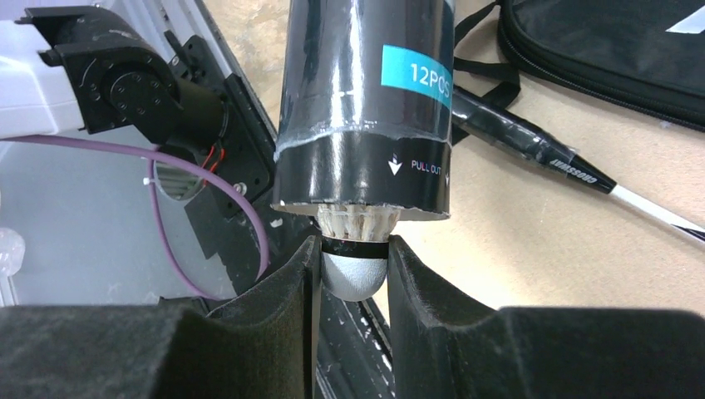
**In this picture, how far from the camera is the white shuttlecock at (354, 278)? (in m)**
Looks like 0.128 m.

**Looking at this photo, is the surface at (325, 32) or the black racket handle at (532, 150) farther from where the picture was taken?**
That's the black racket handle at (532, 150).

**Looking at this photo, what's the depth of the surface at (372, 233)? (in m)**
The camera is 0.127 m from the surface at (372, 233).

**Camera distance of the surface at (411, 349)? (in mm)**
71 mm from the camera.

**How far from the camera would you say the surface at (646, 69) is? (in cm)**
20.7 cm from the camera.

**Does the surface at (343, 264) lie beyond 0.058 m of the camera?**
yes

